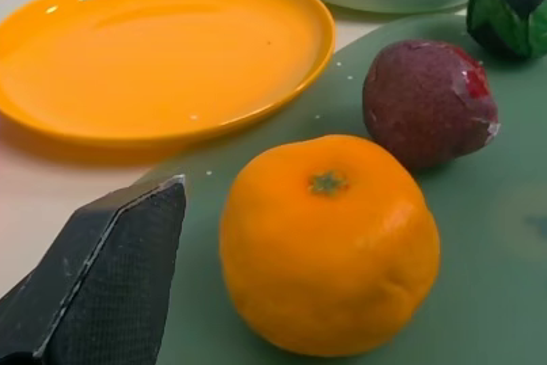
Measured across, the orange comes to 7 cm.
